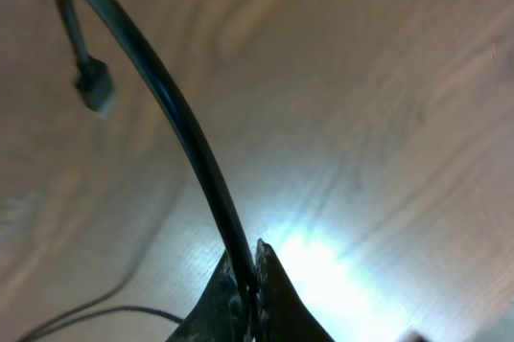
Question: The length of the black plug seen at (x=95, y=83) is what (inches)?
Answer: Measured along its longest side, the black plug seen at (x=95, y=83) is about 1.7 in.

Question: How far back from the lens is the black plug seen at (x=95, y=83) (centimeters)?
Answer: The camera is separated from the black plug seen at (x=95, y=83) by 24.4 cm.

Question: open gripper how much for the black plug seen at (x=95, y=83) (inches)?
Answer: Edge to edge, the black plug seen at (x=95, y=83) spans 1.1 in.

